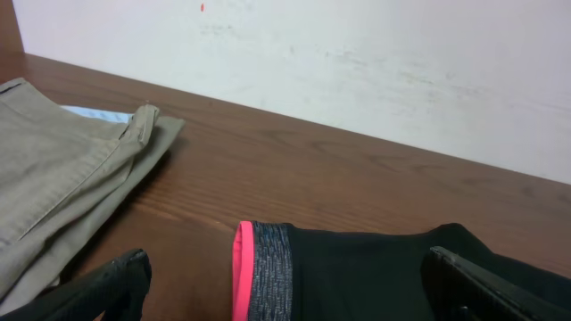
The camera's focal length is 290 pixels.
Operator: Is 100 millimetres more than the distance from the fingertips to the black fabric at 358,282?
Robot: no
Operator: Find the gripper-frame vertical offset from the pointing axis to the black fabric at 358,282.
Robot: down by 158 millimetres
